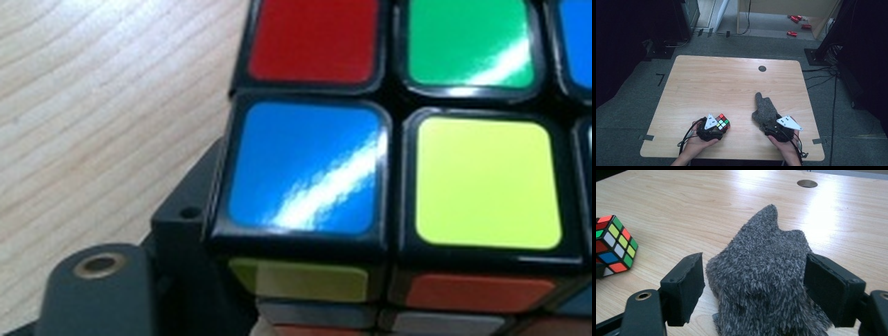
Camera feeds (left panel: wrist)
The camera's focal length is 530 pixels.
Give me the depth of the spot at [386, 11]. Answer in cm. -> about 6.9 centimetres
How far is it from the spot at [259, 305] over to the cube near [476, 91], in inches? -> about 1.6 inches
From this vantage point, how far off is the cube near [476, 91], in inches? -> about 2.4 inches
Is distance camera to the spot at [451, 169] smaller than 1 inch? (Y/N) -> N
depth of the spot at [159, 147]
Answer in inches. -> about 5.1 inches
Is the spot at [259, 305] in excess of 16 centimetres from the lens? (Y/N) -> N
